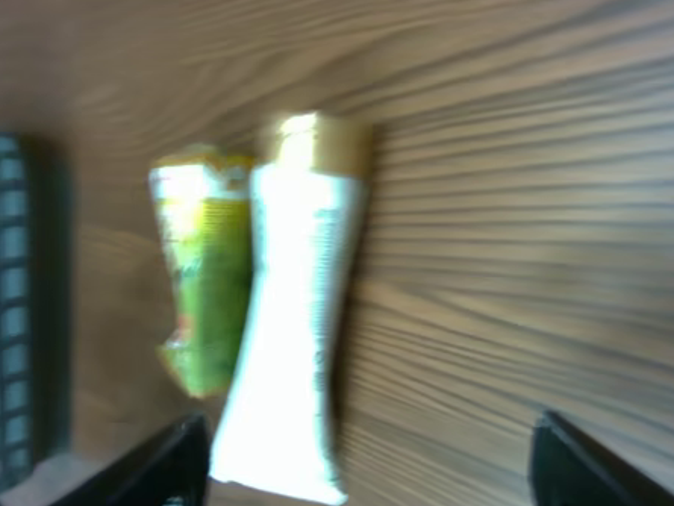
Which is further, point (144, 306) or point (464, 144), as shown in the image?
point (144, 306)

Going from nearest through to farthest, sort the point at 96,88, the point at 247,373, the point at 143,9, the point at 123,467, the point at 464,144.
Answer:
the point at 123,467 < the point at 464,144 < the point at 247,373 < the point at 143,9 < the point at 96,88

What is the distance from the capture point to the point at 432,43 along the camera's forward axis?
8.62 inches

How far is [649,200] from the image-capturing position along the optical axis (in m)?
0.168

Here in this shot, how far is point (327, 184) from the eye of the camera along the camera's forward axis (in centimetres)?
21.9

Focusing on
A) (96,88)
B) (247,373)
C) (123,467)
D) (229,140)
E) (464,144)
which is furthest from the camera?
(96,88)

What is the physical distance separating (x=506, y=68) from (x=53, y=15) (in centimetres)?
44.8

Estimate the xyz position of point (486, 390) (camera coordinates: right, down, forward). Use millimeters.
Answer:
(67, 61, 214)

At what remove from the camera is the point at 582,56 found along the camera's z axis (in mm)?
179

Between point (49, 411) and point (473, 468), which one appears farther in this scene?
point (49, 411)

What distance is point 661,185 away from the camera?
165 millimetres

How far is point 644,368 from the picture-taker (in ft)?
0.564

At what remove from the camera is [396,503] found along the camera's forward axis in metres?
0.252

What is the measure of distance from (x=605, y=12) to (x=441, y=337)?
0.480 feet

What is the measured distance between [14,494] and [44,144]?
0.471m

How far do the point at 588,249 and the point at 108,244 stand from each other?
38.3 centimetres

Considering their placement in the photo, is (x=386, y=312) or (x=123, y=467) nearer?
(x=123, y=467)

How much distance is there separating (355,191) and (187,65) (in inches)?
7.26

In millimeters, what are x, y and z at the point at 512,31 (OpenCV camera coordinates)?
(71, -90, 195)

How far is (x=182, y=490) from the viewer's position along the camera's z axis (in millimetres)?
84

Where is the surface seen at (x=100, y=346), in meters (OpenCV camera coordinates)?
(-0.214, 0.085, 0.459)

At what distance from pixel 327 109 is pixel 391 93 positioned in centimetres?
4.1

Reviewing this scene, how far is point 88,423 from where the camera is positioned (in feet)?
1.610
